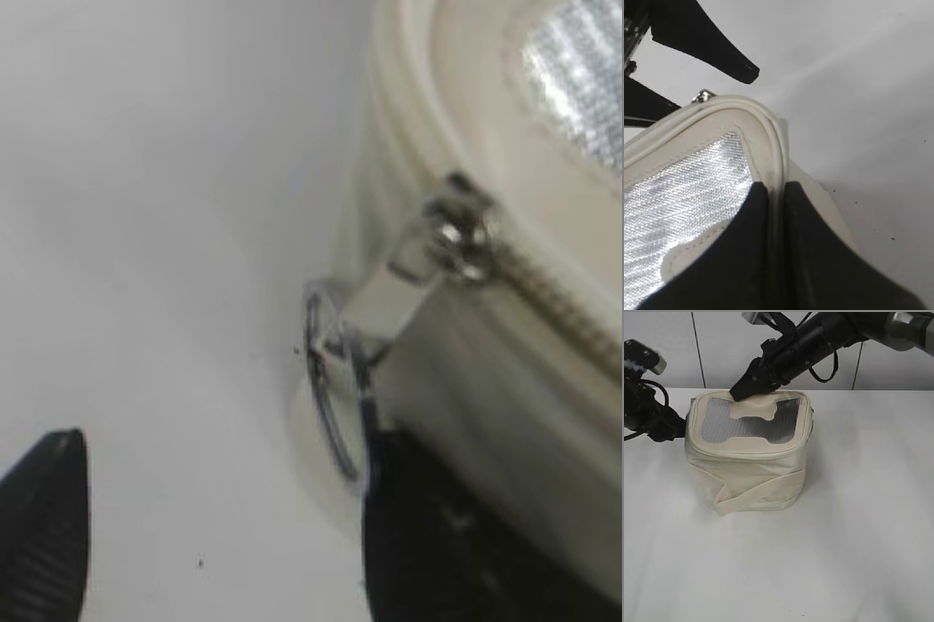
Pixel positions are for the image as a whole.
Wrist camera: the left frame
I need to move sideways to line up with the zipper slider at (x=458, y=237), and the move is 2.2 centimeters right.
